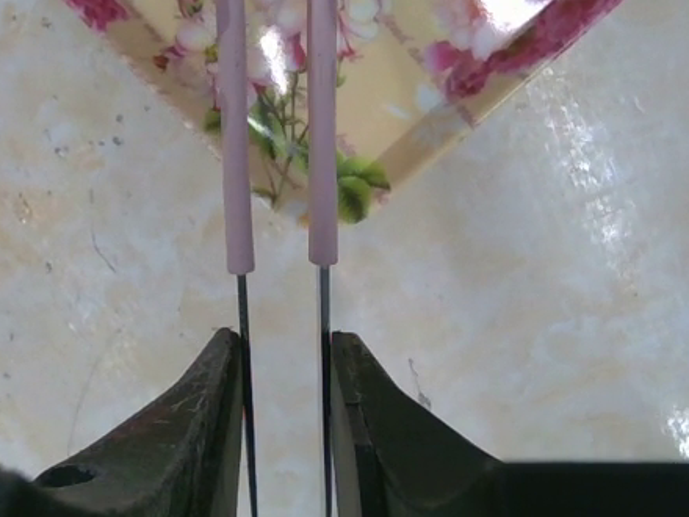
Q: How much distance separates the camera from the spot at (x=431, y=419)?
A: About 10 cm.
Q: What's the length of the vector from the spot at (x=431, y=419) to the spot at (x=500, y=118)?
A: About 14 cm.
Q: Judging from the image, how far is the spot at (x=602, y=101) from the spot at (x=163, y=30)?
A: About 14 cm.
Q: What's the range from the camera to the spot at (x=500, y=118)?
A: About 22 cm.
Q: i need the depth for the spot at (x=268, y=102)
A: About 21 cm.
